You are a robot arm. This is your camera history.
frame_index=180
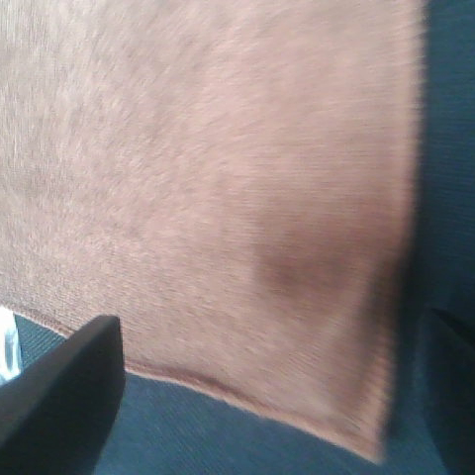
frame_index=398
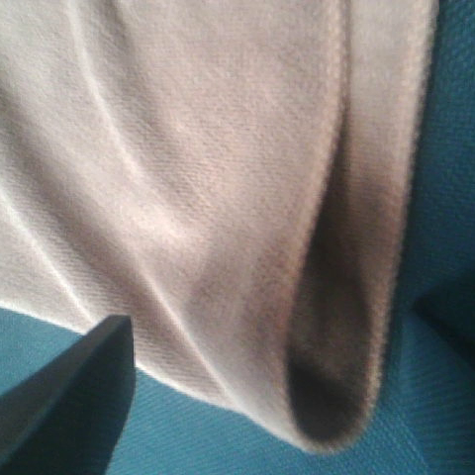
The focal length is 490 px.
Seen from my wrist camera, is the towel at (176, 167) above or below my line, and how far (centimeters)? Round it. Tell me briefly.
A correction of 4 cm up.
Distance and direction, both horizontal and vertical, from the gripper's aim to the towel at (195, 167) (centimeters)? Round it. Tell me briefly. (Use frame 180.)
About 2 cm left and 3 cm up.
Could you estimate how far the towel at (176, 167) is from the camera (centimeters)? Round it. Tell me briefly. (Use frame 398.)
Approximately 14 cm.
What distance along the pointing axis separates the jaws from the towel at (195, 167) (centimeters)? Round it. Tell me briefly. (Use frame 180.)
Close to 6 cm.
